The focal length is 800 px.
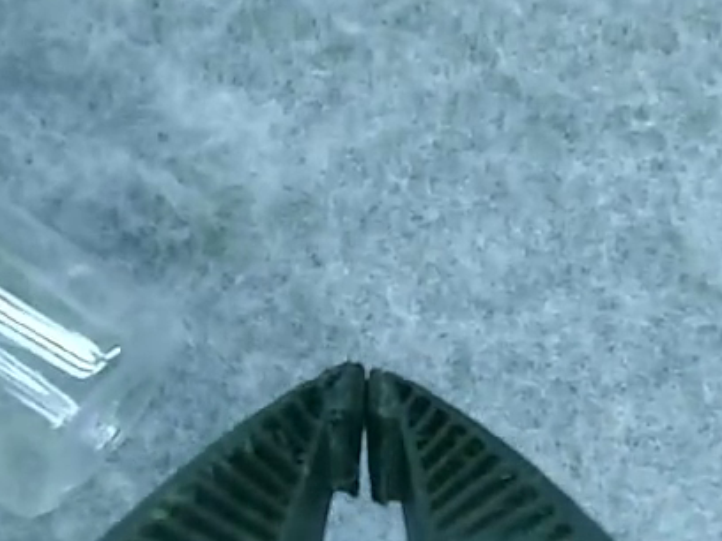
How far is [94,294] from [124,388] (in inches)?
0.79

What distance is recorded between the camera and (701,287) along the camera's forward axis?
164 mm

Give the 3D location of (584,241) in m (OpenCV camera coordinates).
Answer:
(0.047, -0.006, 0.166)

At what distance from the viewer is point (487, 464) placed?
0.343 feet

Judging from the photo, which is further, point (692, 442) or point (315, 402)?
point (692, 442)

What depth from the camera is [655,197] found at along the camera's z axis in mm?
166

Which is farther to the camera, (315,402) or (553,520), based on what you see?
(315,402)

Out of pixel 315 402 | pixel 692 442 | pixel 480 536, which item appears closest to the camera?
pixel 480 536

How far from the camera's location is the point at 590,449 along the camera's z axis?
6.39 inches

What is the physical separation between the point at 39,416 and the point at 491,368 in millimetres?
90

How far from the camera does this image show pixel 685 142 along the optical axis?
16.7 centimetres

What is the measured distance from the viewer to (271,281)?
16.7cm

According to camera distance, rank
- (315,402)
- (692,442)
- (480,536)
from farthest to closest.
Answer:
(692,442)
(315,402)
(480,536)

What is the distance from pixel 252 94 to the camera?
0.558ft

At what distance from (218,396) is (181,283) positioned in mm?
24

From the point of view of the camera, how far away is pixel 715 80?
16.8 cm

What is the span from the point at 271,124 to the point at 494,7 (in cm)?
5.5

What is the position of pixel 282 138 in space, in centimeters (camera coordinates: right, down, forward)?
(-1.7, -2.8, 16.9)

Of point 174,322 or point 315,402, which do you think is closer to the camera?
point 315,402

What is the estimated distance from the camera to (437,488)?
0.332 feet

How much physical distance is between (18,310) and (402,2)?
10.2 centimetres

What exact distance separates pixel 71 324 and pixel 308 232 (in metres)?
0.05

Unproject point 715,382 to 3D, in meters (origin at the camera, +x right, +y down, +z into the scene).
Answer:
(0.074, 0.024, 0.163)
